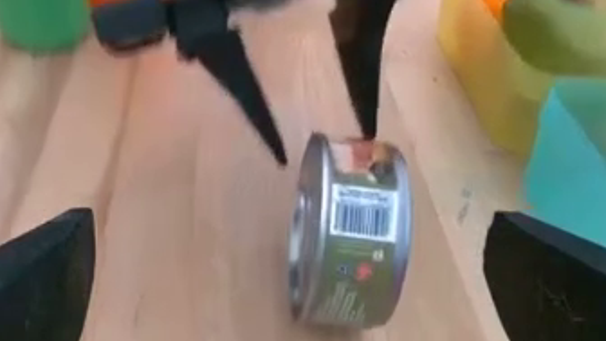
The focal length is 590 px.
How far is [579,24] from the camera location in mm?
364

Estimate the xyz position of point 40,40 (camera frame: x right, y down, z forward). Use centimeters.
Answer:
(-19.4, -9.6, 40.6)

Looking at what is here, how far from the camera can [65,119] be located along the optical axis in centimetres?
36.2

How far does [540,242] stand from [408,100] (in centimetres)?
34.7

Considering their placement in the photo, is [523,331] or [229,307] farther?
[229,307]

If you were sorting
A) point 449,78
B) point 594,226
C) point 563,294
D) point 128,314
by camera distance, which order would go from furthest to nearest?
point 449,78 > point 594,226 > point 128,314 > point 563,294

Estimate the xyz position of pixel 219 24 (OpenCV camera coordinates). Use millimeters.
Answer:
(-38, -66, 259)

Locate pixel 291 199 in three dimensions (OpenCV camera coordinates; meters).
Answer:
(-0.008, 0.016, 0.342)

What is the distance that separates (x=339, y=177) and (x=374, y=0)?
0.309 ft

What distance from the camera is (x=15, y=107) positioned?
363 mm

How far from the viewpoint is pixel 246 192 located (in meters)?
0.34

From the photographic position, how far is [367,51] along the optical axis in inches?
11.26

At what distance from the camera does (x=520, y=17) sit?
1.217ft

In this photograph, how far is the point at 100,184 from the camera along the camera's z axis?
0.33 metres

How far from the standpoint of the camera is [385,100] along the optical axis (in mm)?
429

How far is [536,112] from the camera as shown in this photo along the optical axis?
0.36m

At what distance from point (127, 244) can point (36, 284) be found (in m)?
0.23

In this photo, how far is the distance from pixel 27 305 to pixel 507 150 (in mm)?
369

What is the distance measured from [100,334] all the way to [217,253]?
7.2cm

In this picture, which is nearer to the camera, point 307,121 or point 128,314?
point 128,314

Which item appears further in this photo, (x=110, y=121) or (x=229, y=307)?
(x=110, y=121)

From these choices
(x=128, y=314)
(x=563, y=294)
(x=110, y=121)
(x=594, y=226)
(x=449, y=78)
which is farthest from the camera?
(x=449, y=78)

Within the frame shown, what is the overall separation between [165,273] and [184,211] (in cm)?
4.3
